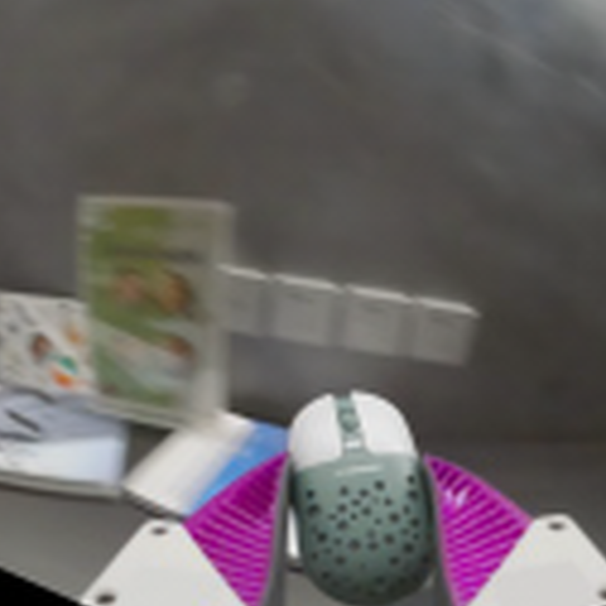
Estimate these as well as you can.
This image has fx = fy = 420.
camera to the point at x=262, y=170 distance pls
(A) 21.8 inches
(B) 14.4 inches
(A) 21.8 inches
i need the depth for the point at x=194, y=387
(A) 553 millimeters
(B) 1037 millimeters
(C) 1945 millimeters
(A) 553 millimeters
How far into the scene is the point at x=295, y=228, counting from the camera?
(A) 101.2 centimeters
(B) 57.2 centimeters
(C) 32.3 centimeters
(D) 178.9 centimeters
(B) 57.2 centimeters
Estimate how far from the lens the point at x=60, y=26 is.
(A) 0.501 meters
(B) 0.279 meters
(A) 0.501 meters
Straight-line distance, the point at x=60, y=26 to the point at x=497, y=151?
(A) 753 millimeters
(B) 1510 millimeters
(A) 753 millimeters
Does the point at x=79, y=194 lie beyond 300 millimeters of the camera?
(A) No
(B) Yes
(B) Yes
